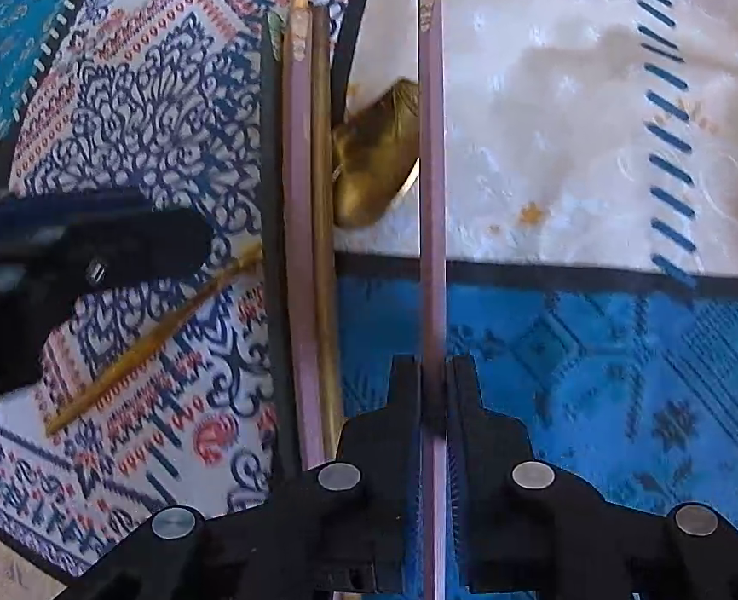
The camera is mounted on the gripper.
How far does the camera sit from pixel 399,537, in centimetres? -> roughly 7.2 cm
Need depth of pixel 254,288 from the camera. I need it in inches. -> roughly 6.2 in
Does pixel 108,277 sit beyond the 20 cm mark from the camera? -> no
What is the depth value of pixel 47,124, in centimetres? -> roughly 20.1 cm
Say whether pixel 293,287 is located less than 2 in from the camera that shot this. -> no
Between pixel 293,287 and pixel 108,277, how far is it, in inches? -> roughly 2.0 in
